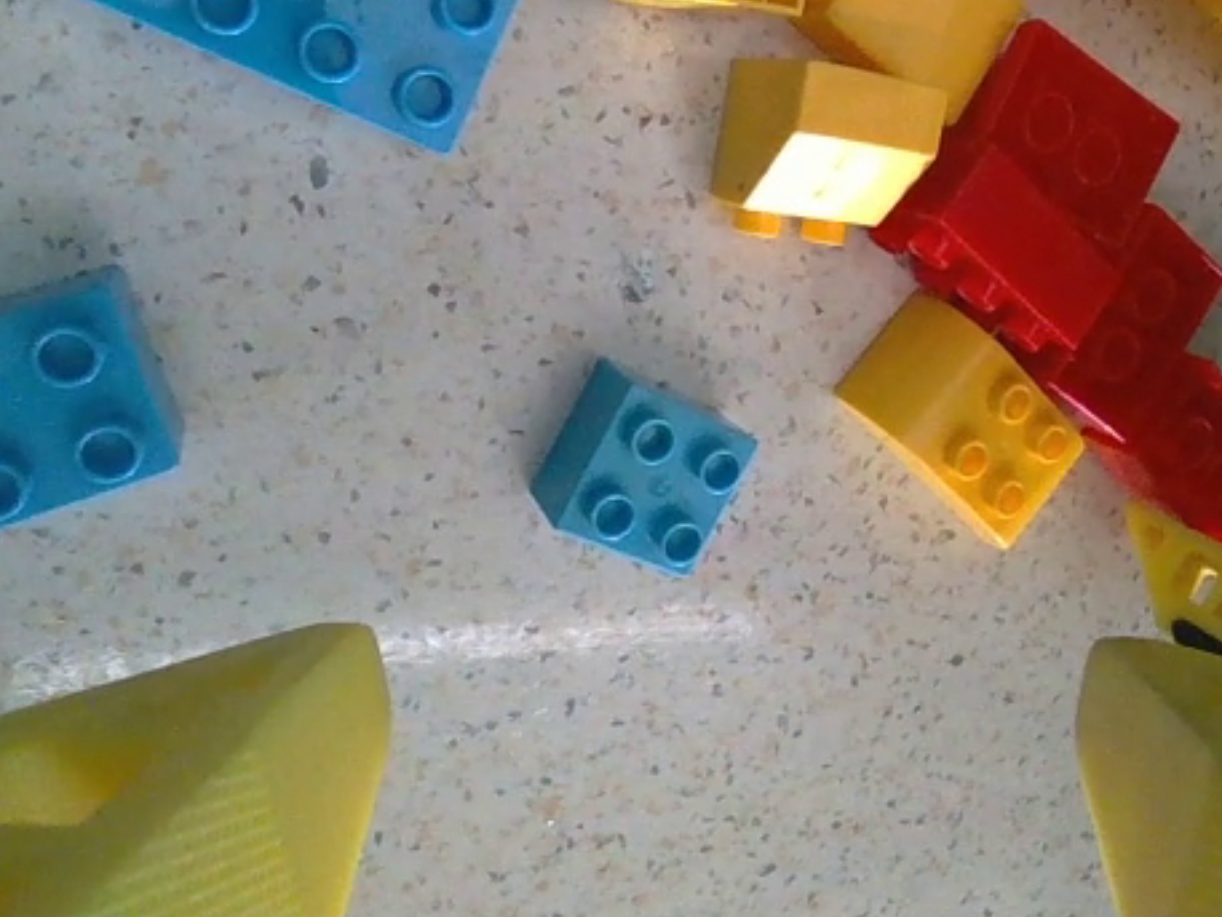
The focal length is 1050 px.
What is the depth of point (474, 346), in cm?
20.1
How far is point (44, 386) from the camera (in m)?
0.155
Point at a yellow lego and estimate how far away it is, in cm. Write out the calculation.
Location: (939, 388)
Edge pixels: (912, 470), (1015, 365)
Size in the image = sqrt((1015 - 912)^2 + (470 - 365)^2) = 147 px
Physical size: about 3.3 cm
Distance from the camera = focal length * physical size / size in the image = 1050 * 3.3 / 147 = 23.6 cm
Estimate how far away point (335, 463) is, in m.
0.195
